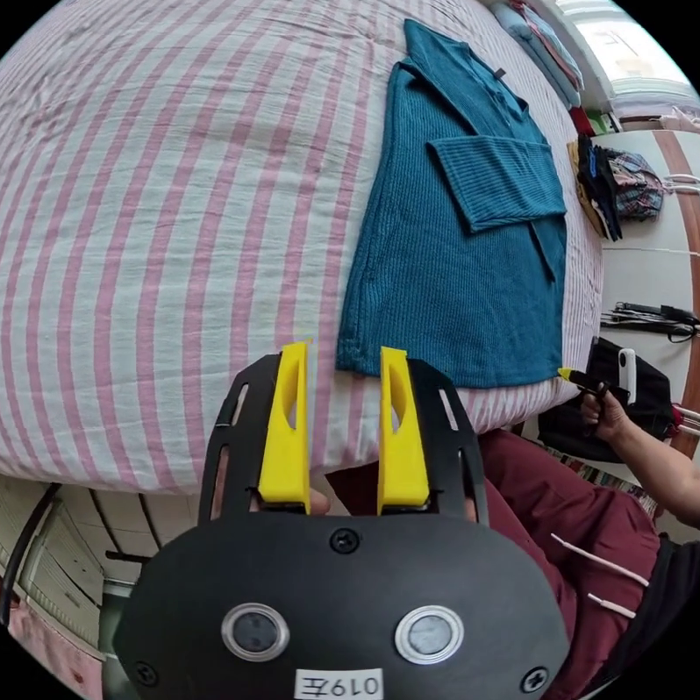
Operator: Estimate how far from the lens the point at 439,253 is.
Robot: The depth is 27.7 cm.
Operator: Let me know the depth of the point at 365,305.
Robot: Roughly 23.2 cm.
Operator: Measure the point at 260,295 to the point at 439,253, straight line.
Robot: Straight line: 21.4 cm.
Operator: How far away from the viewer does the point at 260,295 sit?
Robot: It's roughly 19.8 cm from the lens.
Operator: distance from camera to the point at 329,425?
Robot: The point at 329,425 sits about 24.5 cm away.
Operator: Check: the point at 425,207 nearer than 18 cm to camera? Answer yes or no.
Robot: No
